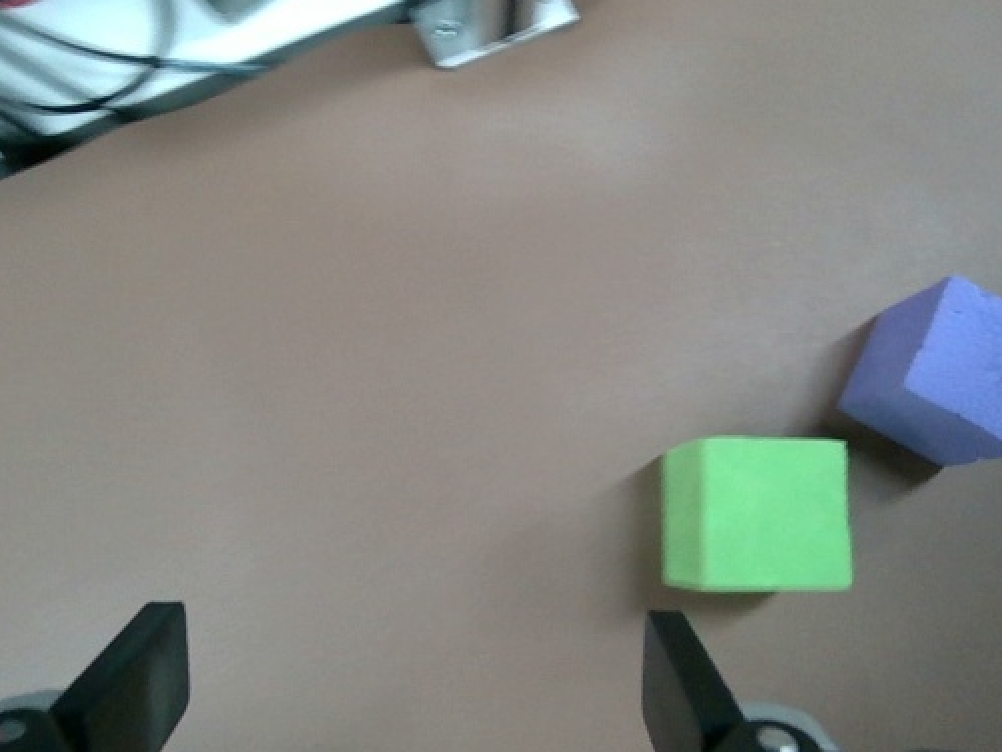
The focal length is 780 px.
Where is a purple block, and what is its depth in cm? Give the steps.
Location: (956, 371)
Opposite edges: (920, 453), (998, 297)
Span in the image = sqrt((998 - 920)^2 + (453 - 297)^2) = 174 px
Actual span: about 8.0 cm
Depth = focal length * actual span / span in the image = 780 * 8.0 / 174 = 35.9 cm
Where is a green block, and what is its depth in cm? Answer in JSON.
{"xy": [758, 512], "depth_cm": 31.5}
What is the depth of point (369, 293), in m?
0.40
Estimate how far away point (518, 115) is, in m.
0.42
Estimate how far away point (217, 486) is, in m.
0.38
